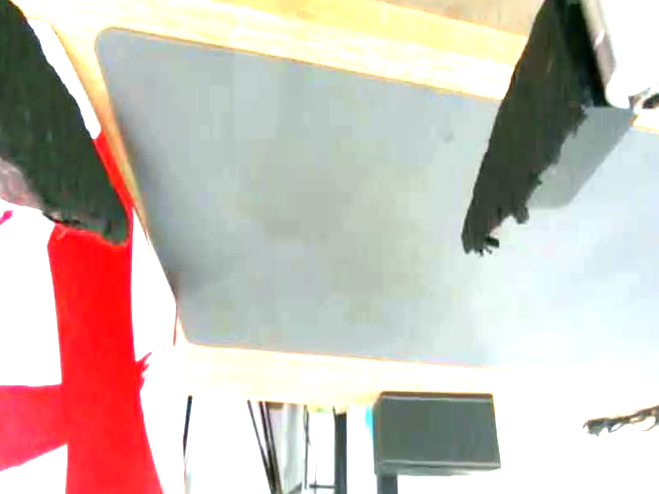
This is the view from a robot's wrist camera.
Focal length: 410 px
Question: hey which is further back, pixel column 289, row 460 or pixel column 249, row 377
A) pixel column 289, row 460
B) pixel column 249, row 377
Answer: A

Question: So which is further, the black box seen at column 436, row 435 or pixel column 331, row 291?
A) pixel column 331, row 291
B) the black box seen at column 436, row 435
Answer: B

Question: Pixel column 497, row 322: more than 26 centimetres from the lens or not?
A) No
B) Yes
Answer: B

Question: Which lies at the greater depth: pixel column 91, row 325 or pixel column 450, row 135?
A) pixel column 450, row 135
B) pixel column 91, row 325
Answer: A

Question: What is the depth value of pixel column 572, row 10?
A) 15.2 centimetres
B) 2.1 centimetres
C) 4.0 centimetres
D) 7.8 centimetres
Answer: D

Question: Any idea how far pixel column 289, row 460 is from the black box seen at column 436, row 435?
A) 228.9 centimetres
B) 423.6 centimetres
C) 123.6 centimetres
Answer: A

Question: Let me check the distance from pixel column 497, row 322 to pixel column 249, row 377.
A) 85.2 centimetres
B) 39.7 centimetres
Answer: B

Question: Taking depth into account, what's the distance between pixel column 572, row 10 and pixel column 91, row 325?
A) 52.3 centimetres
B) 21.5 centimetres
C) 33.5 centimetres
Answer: B

